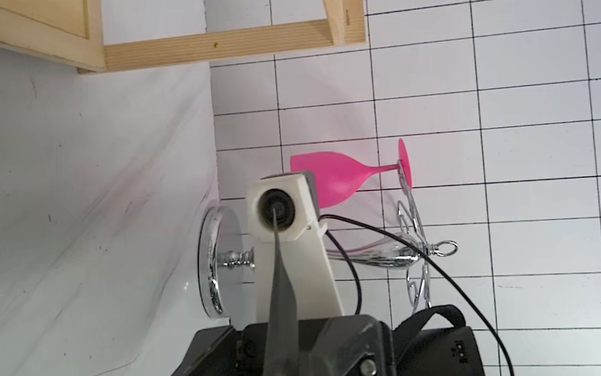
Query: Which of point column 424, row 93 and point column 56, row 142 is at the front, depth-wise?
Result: point column 56, row 142
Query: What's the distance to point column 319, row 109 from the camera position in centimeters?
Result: 72.2 cm
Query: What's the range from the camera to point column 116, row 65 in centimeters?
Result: 33.3 cm
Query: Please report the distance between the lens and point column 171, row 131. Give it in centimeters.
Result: 52.8 cm
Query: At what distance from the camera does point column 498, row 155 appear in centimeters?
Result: 69.4 cm
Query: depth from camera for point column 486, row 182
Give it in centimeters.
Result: 70.2 cm
